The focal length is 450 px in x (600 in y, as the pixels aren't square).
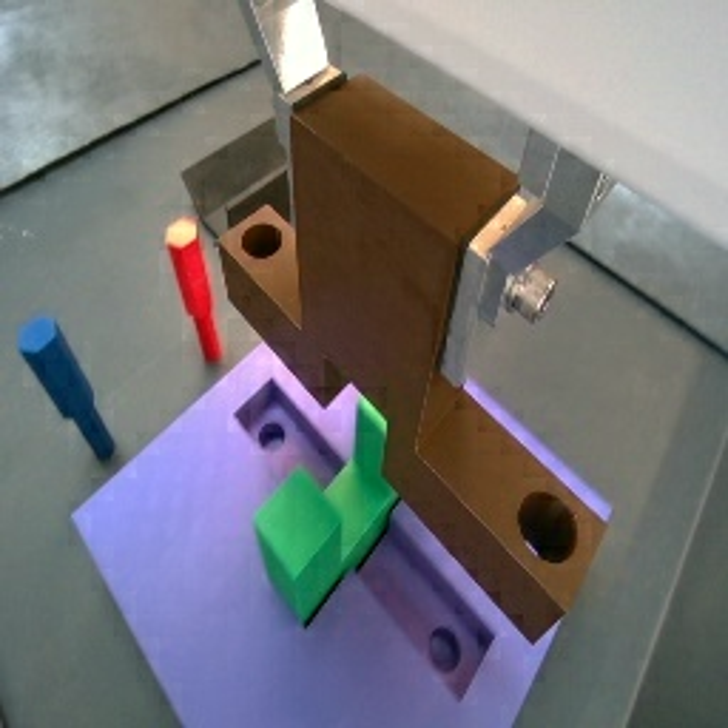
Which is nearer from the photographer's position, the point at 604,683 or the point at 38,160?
the point at 604,683

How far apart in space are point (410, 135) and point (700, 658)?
284 mm

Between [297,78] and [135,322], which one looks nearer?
[297,78]

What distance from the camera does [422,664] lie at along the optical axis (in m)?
0.227

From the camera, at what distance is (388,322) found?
0.143 metres

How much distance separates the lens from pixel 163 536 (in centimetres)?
25.1

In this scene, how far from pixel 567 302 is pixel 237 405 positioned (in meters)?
0.319

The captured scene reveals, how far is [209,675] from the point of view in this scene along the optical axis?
0.220 meters

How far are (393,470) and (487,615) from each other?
105mm

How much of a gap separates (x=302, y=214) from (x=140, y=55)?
515mm

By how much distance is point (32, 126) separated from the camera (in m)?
0.480

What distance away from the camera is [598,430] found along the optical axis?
1.187 feet

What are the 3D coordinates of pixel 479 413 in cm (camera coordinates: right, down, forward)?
(4.9, 1.4, 17.6)

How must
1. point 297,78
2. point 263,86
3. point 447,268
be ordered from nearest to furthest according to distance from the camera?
1. point 447,268
2. point 297,78
3. point 263,86

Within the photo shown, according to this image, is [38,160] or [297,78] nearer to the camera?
[297,78]

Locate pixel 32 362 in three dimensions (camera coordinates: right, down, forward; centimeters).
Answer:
(-18.8, -0.2, 25.7)

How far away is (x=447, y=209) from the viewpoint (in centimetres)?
11.5

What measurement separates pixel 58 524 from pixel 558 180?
0.348 meters

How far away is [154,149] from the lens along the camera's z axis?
0.522 metres

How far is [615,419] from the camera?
1.205 feet

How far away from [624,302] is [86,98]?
1.988 feet

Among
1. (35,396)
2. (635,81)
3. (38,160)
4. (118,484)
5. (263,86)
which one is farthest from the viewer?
(263,86)

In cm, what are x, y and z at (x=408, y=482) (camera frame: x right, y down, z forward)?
(2.1, 3.5, 17.9)
